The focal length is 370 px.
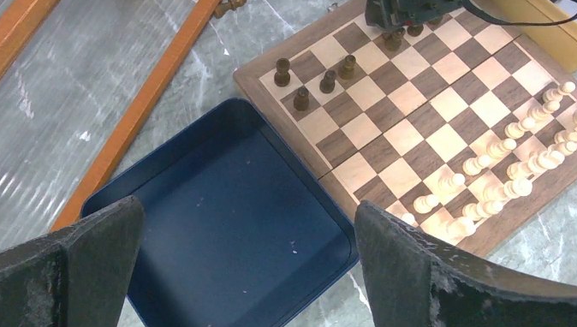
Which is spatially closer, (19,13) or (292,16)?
(19,13)

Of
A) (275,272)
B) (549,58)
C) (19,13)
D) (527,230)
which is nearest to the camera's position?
(19,13)

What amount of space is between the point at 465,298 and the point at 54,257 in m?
0.089

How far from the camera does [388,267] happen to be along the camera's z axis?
112 millimetres

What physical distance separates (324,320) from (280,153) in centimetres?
16.5

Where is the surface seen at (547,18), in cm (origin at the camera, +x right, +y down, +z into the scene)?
(26.8, -15.1, 39.9)

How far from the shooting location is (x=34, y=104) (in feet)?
1.273

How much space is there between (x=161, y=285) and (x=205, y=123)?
160 mm

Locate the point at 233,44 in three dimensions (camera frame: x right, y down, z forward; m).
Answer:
(-0.064, -0.138, 0.424)

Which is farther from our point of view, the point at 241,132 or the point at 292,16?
the point at 292,16

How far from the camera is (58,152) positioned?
0.375 m

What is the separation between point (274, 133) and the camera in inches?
13.78

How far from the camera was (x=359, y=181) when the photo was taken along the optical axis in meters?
0.359

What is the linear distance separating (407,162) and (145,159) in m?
0.247

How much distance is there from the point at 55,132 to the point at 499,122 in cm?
46.4

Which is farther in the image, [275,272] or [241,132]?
[241,132]

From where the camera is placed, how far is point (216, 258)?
35.4 centimetres

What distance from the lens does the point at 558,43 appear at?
0.405m

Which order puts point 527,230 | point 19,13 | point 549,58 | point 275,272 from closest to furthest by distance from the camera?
1. point 19,13
2. point 275,272
3. point 527,230
4. point 549,58

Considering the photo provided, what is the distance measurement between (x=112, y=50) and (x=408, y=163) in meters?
0.348

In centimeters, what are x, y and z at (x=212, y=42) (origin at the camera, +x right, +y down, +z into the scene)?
(-8.8, -14.1, 42.3)

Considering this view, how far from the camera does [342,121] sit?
376 mm

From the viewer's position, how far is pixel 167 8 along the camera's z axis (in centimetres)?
43.1
